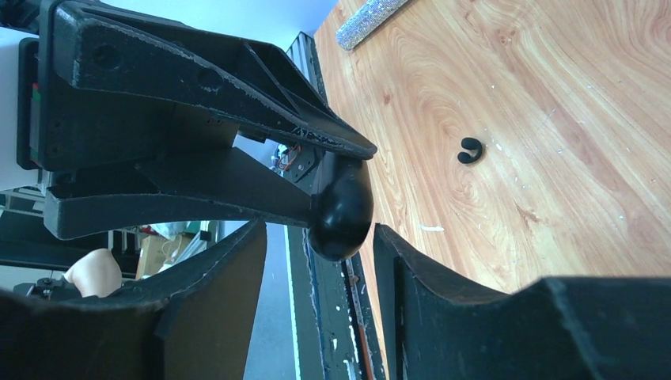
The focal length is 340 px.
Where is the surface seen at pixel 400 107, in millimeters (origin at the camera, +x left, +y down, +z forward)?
(-92, -109, 457)

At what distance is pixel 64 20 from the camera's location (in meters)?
0.097

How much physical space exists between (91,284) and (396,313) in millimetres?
1086

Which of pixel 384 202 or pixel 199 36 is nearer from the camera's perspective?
pixel 199 36

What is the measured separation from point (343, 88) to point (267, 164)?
265mm

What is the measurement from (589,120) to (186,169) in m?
0.301

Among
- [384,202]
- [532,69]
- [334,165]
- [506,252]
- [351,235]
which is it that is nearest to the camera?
[351,235]

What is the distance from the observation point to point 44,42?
102 millimetres

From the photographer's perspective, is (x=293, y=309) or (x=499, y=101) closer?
(x=499, y=101)

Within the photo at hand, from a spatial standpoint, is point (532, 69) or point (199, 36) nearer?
point (199, 36)

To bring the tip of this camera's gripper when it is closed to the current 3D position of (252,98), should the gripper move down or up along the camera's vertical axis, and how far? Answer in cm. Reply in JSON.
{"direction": "up", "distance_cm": 5.3}

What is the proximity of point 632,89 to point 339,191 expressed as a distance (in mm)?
264

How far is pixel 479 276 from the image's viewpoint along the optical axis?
30.8 cm

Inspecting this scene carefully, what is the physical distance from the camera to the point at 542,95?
0.307 m

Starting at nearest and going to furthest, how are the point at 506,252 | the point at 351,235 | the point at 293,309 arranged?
1. the point at 351,235
2. the point at 506,252
3. the point at 293,309

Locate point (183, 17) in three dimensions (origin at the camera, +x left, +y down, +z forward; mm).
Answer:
(330, -379, 746)

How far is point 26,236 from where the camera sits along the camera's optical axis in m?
3.030

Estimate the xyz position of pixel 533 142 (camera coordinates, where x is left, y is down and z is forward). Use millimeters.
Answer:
(-180, -41, 301)

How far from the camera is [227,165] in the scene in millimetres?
183

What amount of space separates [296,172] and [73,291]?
763 millimetres

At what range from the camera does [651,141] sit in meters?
0.236

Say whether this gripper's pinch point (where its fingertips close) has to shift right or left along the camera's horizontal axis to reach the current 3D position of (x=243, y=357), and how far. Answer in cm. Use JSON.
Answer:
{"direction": "left", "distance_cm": 2.2}

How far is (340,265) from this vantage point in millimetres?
468

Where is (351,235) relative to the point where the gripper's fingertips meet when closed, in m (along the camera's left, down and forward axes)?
(-0.014, 0.001, -0.016)

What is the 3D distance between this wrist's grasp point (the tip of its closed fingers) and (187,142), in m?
0.082

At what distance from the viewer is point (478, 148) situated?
33.9cm

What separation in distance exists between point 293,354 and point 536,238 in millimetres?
371
